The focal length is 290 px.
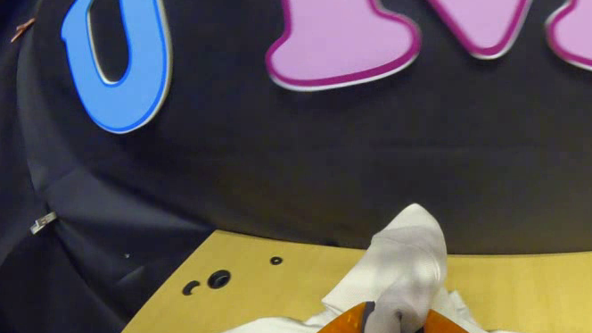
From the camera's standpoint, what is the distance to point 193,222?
57.5 cm

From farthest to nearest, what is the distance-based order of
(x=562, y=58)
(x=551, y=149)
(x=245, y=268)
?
(x=245, y=268), (x=551, y=149), (x=562, y=58)

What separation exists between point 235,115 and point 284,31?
4.51 inches

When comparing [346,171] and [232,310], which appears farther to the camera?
[232,310]

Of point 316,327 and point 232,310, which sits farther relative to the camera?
point 232,310

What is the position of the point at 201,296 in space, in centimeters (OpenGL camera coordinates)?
(-19.0, -25.5, -45.3)

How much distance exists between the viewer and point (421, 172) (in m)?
0.25

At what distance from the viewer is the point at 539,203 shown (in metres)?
0.21

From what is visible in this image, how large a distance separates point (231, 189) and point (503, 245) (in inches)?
15.08

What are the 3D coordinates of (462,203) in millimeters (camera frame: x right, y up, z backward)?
(172, -45, -258)

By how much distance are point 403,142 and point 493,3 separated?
0.496ft

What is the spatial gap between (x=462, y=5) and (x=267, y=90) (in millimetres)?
175

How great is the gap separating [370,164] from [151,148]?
0.33 metres

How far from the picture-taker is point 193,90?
0.28 metres

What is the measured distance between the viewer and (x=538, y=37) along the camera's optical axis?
12.1 cm

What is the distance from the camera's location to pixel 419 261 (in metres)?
0.13

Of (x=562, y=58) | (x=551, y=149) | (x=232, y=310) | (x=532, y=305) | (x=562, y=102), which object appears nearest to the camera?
(x=562, y=58)

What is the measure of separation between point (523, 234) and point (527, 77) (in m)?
0.23

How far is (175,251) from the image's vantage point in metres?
0.63

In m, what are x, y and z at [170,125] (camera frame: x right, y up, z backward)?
(-0.164, 0.059, -0.337)

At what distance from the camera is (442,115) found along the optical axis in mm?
198

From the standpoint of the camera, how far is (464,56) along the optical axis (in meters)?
0.16

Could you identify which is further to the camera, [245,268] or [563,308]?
[245,268]
